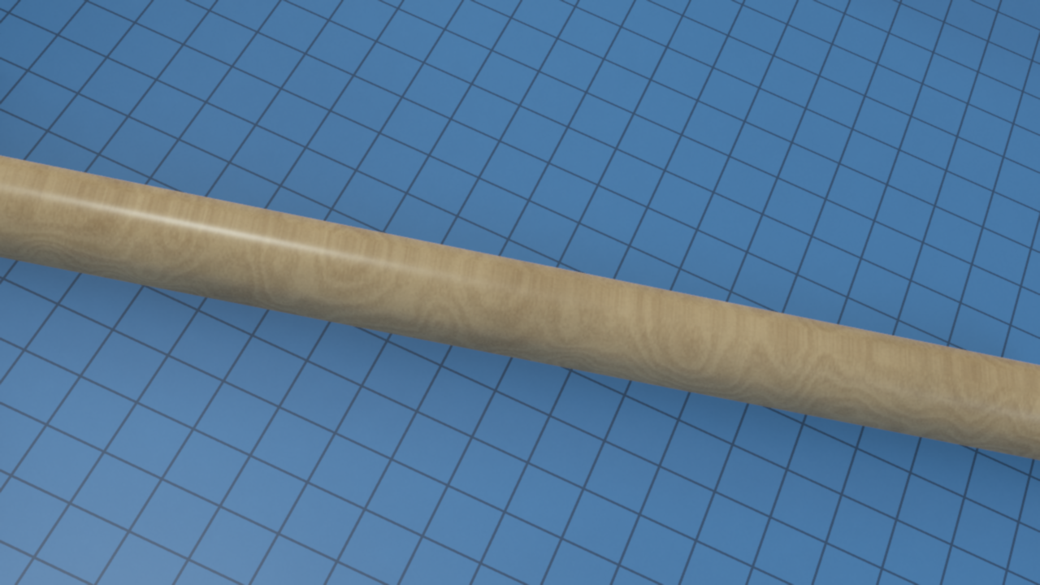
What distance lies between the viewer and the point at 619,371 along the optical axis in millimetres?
417

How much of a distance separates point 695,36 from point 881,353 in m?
0.134

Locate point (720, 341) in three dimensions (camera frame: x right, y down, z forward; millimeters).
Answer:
(50, 12, 414)

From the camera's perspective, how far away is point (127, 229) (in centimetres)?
39.9

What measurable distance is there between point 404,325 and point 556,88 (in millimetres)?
107

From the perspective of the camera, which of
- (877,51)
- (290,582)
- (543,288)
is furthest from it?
(877,51)

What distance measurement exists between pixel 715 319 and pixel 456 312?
0.066 meters

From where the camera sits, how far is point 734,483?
420 mm

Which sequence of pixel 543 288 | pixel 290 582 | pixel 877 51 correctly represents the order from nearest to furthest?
pixel 290 582 < pixel 543 288 < pixel 877 51

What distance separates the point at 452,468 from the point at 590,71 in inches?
5.61

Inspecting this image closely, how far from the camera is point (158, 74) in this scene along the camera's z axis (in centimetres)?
45.7

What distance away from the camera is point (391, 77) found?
1.553ft

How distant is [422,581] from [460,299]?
0.069 metres

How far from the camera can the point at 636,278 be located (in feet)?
1.478

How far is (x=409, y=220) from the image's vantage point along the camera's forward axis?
44.6cm

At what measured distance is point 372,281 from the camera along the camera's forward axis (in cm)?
40.5

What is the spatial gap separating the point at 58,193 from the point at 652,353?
15.1cm

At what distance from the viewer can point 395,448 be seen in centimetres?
40.7

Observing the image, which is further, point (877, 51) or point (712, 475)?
point (877, 51)

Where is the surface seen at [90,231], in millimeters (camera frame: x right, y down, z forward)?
(-104, -15, 398)

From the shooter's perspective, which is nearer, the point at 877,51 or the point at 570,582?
the point at 570,582

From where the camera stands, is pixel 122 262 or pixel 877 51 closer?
pixel 122 262

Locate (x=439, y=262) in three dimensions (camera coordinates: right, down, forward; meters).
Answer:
(-0.020, -0.007, 0.409)
